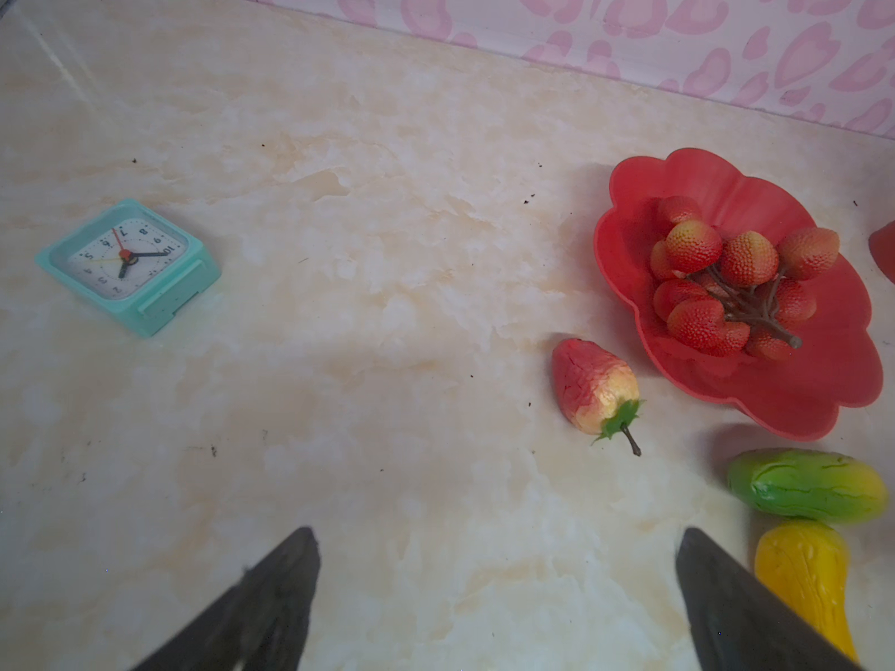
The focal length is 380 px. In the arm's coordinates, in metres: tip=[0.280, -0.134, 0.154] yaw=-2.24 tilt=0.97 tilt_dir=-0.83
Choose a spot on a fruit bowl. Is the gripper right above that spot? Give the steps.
Fruit bowl: pixel (794, 395)
Where the gripper would land: (435, 550)
Gap right in the image ≈ 0.265 m
Gap up in the image ≈ 0.096 m
Image right, in the arm's axes = (cos(yaw), sin(yaw)) = (cos(-2.24), sin(-2.24)) = (-0.620, -0.784)
Image up, in the arm's axes = (-sin(yaw), cos(yaw)) = (0.784, -0.620)
Move = gap right × image right + gap up × image up = 0.265 × (-0.620, -0.784) + 0.096 × (0.784, -0.620) = (-0.089, -0.267) m
New position = tip + move = (0.280, -0.134) + (-0.089, -0.267) = (0.191, -0.401) m
Distance to move = √((-0.089)² + (-0.267)²) = 0.281 m
Lined up (within 0.02 m)? 0.281 ≥ 0.02, so no
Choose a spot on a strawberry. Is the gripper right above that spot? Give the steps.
Strawberry: pixel (596, 385)
Where the gripper would land: (435, 550)
Gap right in the image ≈ 0.089 m
Gap up in the image ≈ 0.084 m
Image right, in the arm's axes = (cos(yaw), sin(yaw)) = (cos(-2.24), sin(-2.24)) = (-0.620, -0.784)
Image up, in the arm's axes = (-sin(yaw), cos(yaw)) = (0.784, -0.620)
Move = gap right × image right + gap up × image up = 0.089 × (-0.620, -0.784) + 0.084 × (0.784, -0.620) = (0.011, -0.122) m
New position = tip + move = (0.280, -0.134) + (0.011, -0.122) = (0.291, -0.256) m
Distance to move = √(0.011² + (-0.122)²) = 0.122 m
Lined up (within 0.02 m)? 0.122 ≥ 0.02, so no
